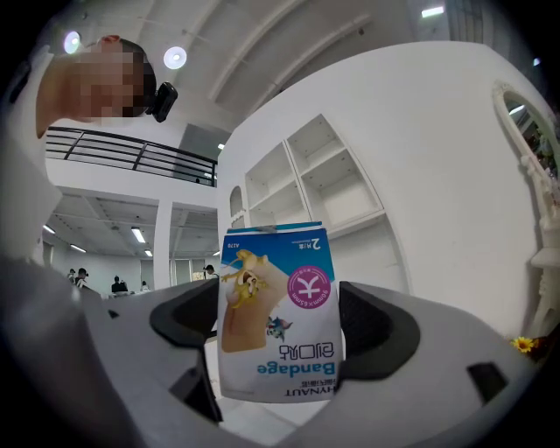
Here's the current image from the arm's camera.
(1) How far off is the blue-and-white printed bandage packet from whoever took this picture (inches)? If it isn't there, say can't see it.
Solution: 2.8 inches
